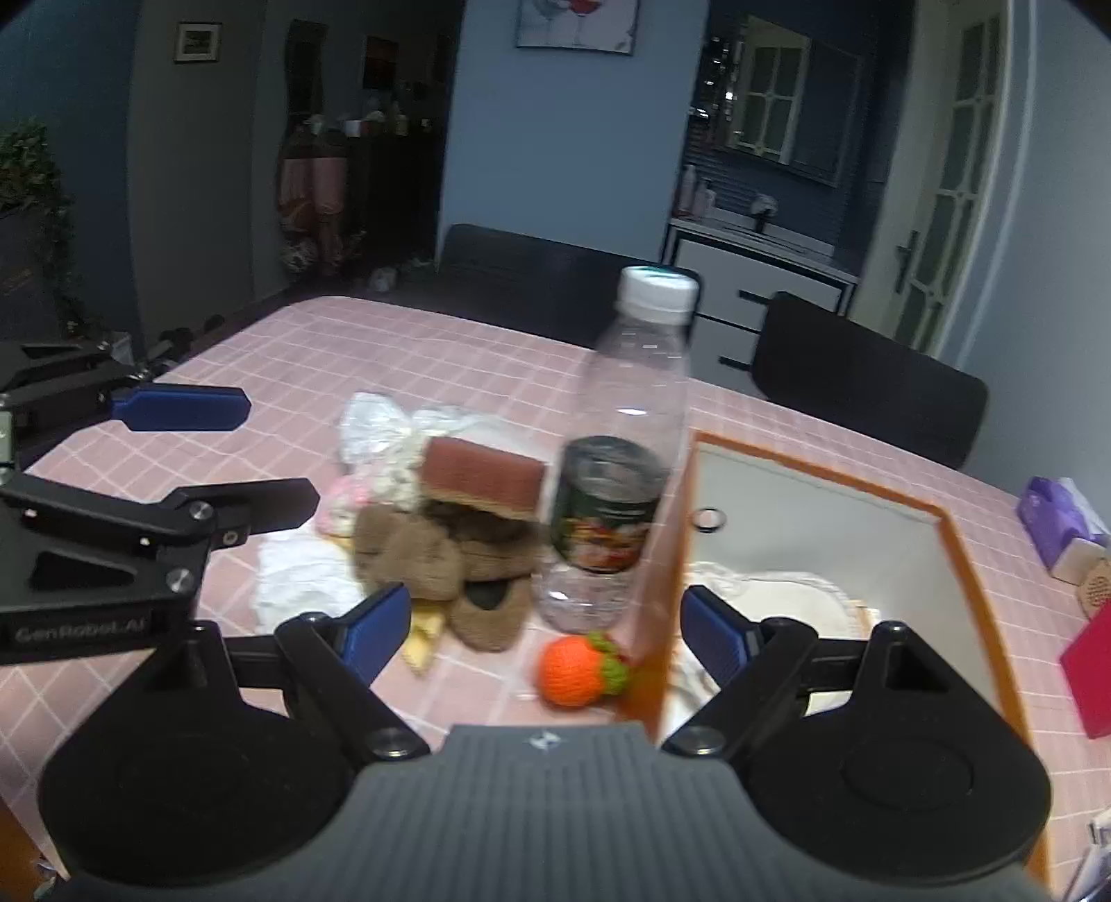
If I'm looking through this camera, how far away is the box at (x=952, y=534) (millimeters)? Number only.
283

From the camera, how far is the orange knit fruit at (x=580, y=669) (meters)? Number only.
0.260

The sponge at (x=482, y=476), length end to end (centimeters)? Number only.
6.6

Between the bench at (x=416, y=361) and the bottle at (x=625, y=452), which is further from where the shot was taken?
bench

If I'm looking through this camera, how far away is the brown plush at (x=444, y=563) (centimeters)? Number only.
28.2

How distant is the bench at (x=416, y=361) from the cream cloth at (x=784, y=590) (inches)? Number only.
18.8

